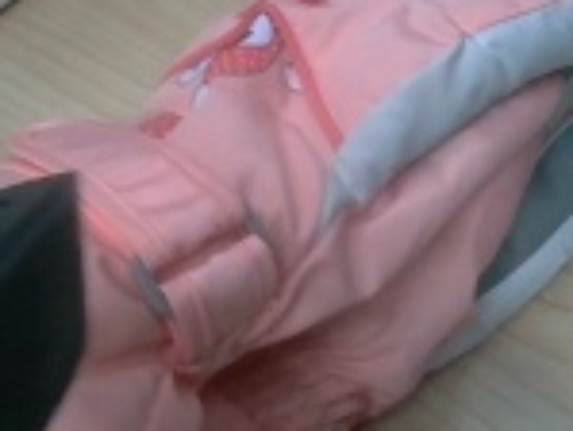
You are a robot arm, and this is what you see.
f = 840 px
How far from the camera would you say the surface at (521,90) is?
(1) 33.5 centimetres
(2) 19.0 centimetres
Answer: 2
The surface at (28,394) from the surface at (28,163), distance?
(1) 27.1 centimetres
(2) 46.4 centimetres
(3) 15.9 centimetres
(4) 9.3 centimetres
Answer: 4
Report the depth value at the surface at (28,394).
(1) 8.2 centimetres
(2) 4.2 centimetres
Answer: 1
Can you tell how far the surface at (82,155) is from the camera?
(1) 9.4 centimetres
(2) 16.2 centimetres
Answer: 2
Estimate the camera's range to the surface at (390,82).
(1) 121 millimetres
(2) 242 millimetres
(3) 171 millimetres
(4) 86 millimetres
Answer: 3
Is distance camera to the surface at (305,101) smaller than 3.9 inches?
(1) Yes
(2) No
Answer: 2
